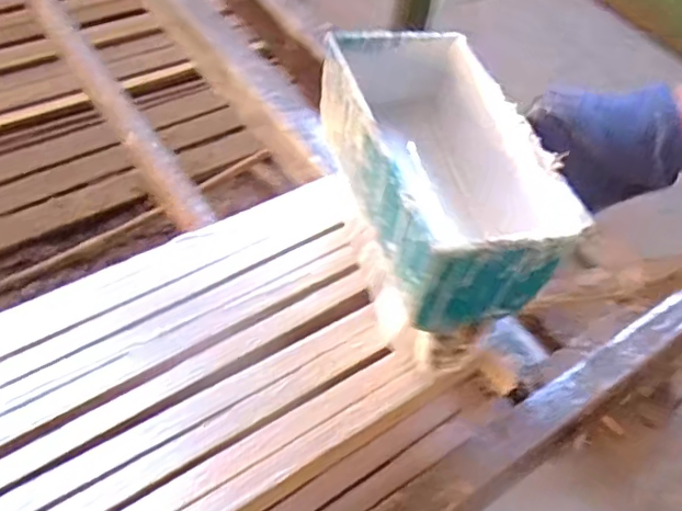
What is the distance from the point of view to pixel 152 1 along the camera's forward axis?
30.23 inches

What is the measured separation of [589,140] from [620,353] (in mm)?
220

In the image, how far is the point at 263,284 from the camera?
483 millimetres

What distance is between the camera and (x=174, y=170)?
65.7cm

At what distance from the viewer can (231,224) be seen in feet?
1.69

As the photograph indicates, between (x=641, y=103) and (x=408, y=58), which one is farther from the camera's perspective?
(x=408, y=58)

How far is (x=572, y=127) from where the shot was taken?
398 millimetres

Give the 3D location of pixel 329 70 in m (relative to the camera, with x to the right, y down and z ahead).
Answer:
(-0.008, -0.122, 0.424)

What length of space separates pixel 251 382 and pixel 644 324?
13.33 inches

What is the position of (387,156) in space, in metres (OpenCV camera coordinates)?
(0.025, -0.054, 0.349)

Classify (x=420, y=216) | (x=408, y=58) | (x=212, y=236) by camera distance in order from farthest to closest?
(x=212, y=236)
(x=408, y=58)
(x=420, y=216)

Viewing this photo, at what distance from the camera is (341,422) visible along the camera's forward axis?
0.42m

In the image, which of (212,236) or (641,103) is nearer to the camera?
(641,103)

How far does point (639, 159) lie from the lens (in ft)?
1.29

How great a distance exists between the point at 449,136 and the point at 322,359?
181mm

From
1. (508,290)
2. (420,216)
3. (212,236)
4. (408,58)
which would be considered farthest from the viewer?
(212,236)

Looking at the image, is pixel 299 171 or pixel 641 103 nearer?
pixel 641 103

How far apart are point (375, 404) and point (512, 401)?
13.3cm

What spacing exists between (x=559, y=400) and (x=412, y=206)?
0.26 meters

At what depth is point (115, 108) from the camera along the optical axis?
710 mm

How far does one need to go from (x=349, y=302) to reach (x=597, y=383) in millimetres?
212

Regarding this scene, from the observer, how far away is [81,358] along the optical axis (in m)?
0.43

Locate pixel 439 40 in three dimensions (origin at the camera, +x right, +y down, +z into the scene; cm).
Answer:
(6.7, -14.8, 44.1)
